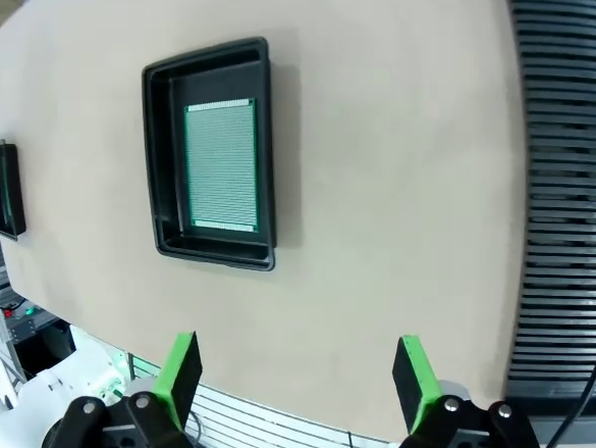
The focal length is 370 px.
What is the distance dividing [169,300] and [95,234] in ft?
0.499

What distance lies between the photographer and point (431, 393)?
95 millimetres

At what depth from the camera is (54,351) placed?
6.821 ft

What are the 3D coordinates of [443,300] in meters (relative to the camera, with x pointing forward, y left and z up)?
(0.278, -0.120, -0.062)

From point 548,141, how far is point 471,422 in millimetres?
206

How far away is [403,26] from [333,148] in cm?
11.4

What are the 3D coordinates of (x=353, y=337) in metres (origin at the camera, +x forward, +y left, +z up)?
(0.320, -0.051, -0.103)

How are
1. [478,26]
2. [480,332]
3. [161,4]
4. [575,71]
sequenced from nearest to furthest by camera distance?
1. [575,71]
2. [478,26]
3. [480,332]
4. [161,4]

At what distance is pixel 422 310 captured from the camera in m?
0.288

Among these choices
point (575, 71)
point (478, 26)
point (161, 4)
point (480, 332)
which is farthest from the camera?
point (161, 4)

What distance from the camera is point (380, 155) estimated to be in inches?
10.83

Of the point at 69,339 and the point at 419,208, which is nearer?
the point at 419,208

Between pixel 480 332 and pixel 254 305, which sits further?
pixel 254 305

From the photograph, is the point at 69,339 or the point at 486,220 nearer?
the point at 486,220

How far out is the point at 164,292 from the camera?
0.410 meters

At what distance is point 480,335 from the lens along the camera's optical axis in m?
0.270

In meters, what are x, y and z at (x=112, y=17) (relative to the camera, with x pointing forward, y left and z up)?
(0.355, 0.224, 0.255)

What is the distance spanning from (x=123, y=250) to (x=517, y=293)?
0.434 m

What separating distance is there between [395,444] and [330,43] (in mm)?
537

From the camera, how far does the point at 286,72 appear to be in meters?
0.290

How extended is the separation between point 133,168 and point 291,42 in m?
0.229

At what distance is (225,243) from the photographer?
0.345 metres

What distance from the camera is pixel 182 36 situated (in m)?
0.321
